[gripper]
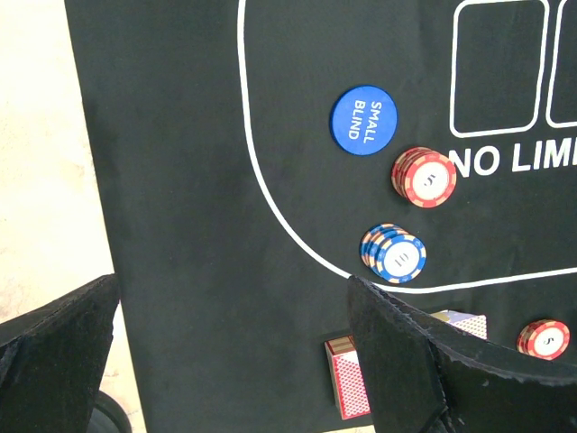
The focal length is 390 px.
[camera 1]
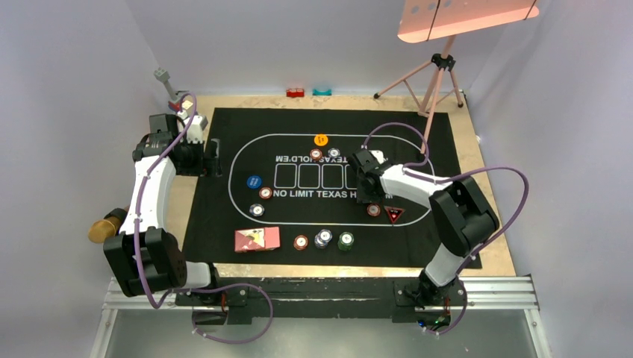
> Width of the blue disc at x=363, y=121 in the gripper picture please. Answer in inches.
1.9
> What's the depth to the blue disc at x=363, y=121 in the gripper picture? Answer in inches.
10.9
